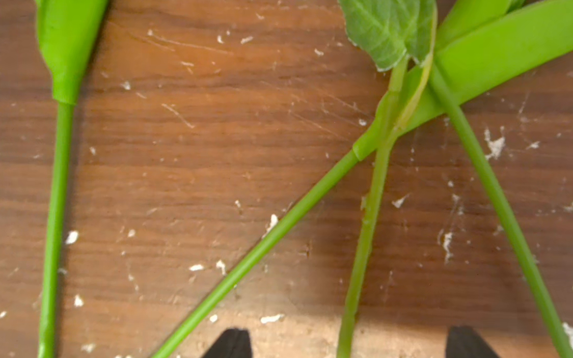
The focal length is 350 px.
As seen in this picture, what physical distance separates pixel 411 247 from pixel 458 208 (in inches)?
0.87

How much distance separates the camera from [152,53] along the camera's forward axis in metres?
0.149

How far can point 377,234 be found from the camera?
13.1 centimetres

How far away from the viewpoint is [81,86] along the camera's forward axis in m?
0.157

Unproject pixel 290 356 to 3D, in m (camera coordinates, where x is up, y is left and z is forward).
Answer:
(-0.063, -0.003, 0.141)

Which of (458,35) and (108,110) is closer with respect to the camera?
(458,35)

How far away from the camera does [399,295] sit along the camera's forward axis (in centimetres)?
13.0

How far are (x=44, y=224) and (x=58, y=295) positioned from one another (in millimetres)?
28

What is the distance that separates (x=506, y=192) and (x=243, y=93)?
0.106m

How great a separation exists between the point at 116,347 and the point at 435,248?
0.133 meters

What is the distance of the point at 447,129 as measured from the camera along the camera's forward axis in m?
0.123

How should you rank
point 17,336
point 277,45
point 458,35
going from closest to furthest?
point 458,35 < point 277,45 < point 17,336

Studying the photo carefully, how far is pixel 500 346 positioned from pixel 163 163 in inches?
5.69

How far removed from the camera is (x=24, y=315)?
0.166 m

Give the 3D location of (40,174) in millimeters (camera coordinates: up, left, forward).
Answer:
(3, 102, 163)

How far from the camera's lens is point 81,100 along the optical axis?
6.20 inches

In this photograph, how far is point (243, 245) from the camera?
0.469 feet

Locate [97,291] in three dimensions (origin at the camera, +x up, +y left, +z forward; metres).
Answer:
(-0.042, 0.076, 0.158)

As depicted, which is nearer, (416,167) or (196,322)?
(416,167)

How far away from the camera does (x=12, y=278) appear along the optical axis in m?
0.167

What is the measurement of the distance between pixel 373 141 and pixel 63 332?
148 mm

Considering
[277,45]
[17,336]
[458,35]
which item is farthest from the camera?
[17,336]

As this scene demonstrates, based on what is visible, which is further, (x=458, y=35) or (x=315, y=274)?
(x=315, y=274)
